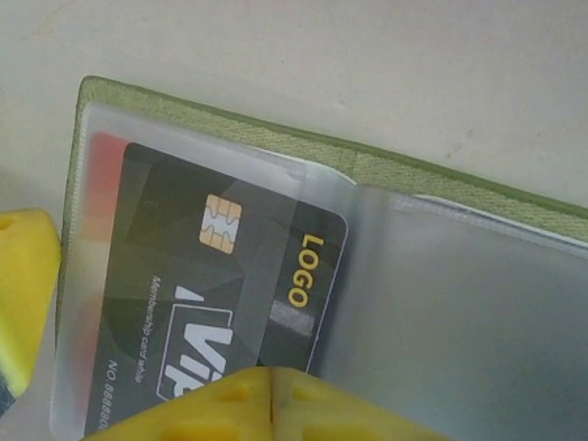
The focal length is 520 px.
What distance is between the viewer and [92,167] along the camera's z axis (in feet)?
0.436

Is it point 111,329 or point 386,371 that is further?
point 111,329

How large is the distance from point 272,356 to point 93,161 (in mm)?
69

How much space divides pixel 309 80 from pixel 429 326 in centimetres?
5.6

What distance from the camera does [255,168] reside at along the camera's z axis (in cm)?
11.1

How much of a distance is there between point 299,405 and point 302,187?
46 millimetres

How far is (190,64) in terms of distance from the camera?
0.121 m

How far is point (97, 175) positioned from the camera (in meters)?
0.132

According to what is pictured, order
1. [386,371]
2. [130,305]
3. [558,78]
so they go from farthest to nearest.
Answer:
[130,305] > [386,371] > [558,78]

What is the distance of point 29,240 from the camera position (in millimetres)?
111

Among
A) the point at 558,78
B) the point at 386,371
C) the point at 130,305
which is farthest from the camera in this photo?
the point at 130,305

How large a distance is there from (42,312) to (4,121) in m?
0.076

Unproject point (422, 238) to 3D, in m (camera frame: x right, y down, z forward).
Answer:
(0.025, 0.003, 0.102)

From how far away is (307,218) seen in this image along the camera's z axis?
0.107 meters

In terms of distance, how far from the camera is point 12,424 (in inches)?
7.26

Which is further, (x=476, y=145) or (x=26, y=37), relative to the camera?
(x=26, y=37)

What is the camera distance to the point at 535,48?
8.8 cm

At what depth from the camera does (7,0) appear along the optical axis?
148 millimetres

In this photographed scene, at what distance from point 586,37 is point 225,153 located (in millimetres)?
71

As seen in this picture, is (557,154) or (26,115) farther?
(26,115)

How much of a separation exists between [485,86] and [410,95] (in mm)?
13

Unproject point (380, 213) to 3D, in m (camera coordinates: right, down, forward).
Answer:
(0.017, -0.001, 0.105)

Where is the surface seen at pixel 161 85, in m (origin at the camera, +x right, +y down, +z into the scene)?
(-0.033, -0.034, 0.126)
